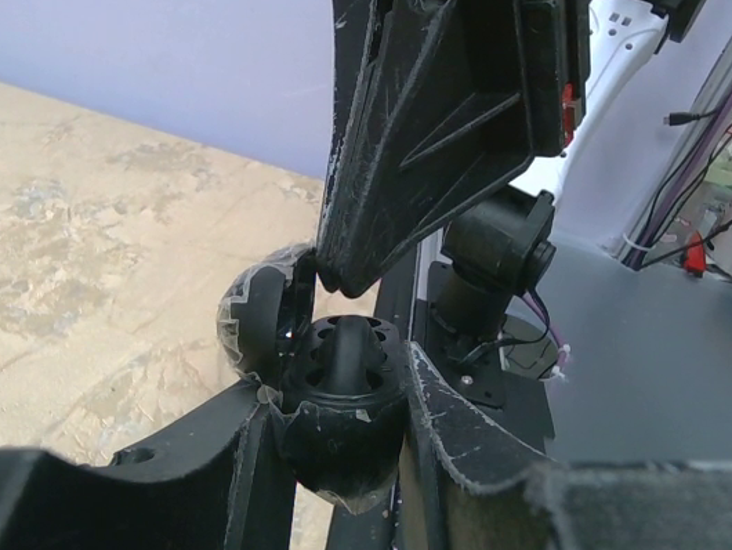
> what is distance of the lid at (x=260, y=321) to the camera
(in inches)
I'd estimate 3.8 inches.
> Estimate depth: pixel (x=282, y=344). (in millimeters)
About 100 millimeters.
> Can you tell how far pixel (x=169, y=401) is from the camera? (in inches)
Around 14.6 inches.
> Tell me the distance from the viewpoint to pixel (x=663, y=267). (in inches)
Pixel (x=663, y=267) sits about 29.9 inches away.
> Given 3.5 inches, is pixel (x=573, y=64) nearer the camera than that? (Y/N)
N
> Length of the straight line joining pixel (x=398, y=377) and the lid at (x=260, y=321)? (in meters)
It comes to 0.030 meters.
